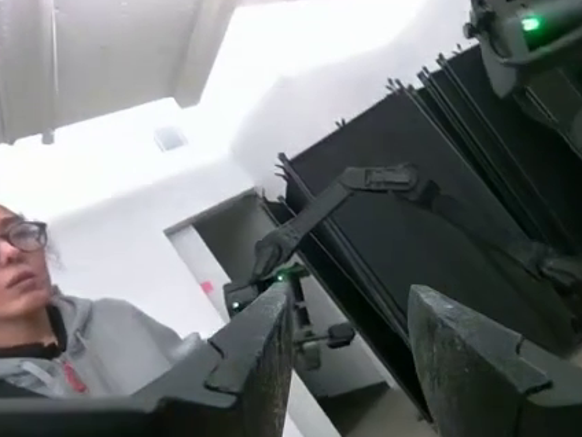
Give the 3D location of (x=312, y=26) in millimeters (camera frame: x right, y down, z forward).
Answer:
(157, -1366, 3176)

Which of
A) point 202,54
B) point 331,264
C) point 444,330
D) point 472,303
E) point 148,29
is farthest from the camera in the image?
point 202,54

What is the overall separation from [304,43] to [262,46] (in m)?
0.360

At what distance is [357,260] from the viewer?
90.32 inches

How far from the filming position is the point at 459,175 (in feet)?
7.936

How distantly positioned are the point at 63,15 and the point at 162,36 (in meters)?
0.741

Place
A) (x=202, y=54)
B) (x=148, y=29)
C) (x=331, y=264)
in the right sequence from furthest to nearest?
(x=202, y=54)
(x=148, y=29)
(x=331, y=264)

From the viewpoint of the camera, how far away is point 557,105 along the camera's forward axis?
239.2 centimetres

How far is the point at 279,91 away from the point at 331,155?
4.019ft

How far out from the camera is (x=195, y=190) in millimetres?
3535

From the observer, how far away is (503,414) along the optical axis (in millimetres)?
62

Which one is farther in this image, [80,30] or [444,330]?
[80,30]

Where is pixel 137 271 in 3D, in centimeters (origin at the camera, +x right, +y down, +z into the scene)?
(-106.3, 37.0, 315.6)

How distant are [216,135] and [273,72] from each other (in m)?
0.765

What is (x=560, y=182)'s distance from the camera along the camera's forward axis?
8.177 feet

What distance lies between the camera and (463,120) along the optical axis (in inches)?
99.59

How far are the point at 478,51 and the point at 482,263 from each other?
1.256m

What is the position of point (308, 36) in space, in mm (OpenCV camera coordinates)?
(129, -1304, 3194)

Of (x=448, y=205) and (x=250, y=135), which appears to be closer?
(x=448, y=205)

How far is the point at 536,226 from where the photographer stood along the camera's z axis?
2444 mm

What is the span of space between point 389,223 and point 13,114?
2.486 m

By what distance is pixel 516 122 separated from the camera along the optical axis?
8.301 ft

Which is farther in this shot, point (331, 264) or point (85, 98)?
point (85, 98)
